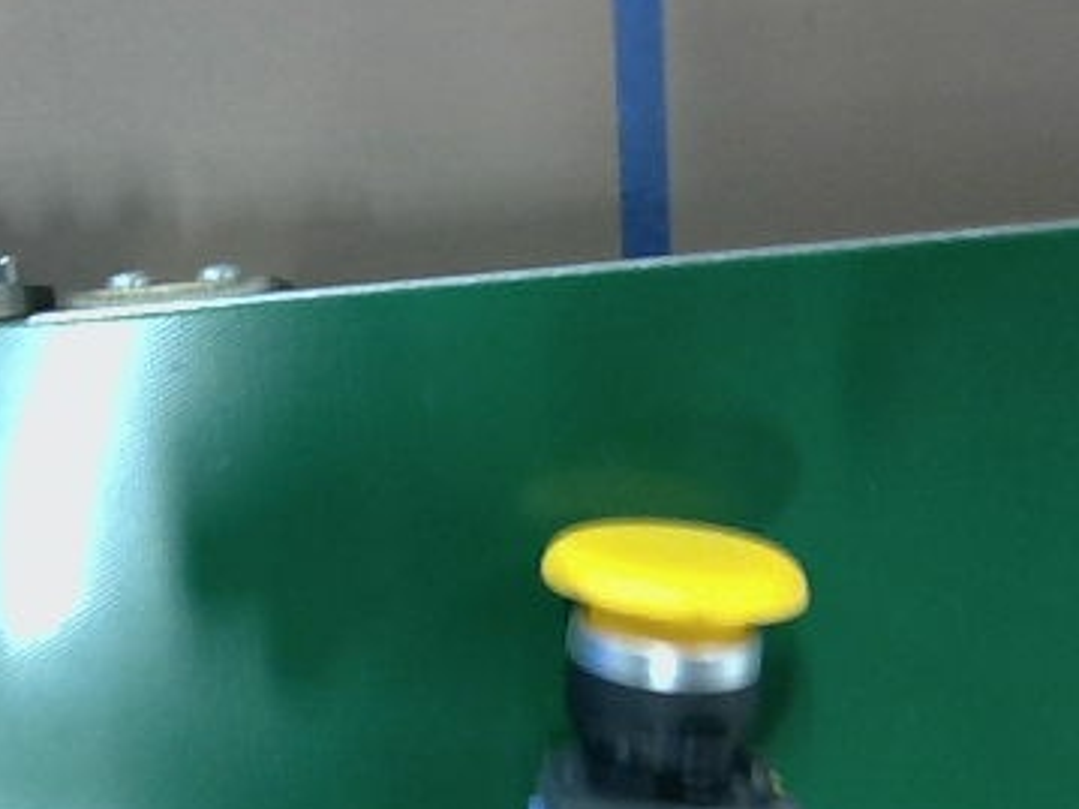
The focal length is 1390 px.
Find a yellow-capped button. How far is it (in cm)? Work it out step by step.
Pixel: (650, 578)
Edges: (545, 581), (806, 581)
Size in pixels = 806 - 545 = 261 px
Real size ≈ 4.1 cm
Distance = focal length · real size / size in pixels = 1390 · 4.1 / 261 = 21.8 cm
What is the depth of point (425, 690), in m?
0.239
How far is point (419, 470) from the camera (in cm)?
23.3
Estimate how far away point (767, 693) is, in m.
0.238
